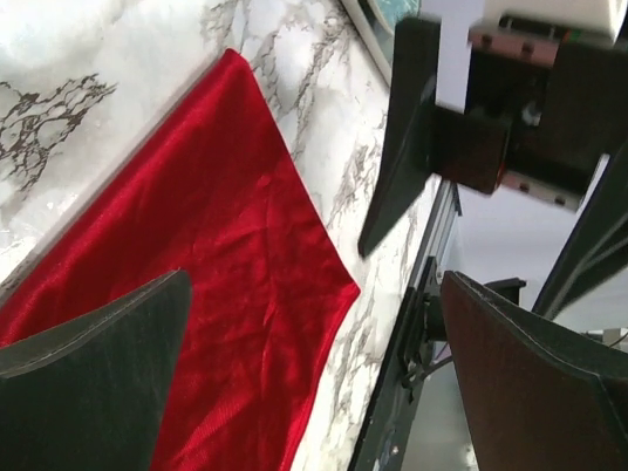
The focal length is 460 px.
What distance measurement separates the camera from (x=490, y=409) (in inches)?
4.01

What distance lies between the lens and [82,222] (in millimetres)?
188

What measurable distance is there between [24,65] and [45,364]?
13.9cm

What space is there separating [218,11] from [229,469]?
0.27 meters

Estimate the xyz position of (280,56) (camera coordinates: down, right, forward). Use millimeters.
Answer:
(-127, -24, 324)

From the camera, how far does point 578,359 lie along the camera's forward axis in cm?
7.6

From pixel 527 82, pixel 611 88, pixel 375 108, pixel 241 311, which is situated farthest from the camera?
pixel 375 108

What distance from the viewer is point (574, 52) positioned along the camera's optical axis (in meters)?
0.18

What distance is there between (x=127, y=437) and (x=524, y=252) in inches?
34.96

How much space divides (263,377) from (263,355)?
14 millimetres

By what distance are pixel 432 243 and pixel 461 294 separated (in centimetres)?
60.4

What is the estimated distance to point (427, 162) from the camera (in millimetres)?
266

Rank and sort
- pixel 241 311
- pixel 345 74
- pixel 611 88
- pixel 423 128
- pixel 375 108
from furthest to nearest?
pixel 375 108
pixel 345 74
pixel 241 311
pixel 423 128
pixel 611 88

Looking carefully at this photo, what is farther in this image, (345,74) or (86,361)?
(345,74)

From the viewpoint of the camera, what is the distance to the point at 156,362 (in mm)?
124

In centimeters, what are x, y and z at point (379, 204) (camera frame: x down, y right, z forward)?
(-1.6, 3.4, 23.7)

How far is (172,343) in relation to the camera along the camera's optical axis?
0.447 feet

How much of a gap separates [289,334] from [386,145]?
0.16 m

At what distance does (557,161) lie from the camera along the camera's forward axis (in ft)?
0.78

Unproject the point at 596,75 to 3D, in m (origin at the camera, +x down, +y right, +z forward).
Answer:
(-0.067, 0.118, 0.184)

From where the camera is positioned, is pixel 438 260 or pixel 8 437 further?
pixel 438 260

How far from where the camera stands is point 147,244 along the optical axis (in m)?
0.22

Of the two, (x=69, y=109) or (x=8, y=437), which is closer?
(x=8, y=437)
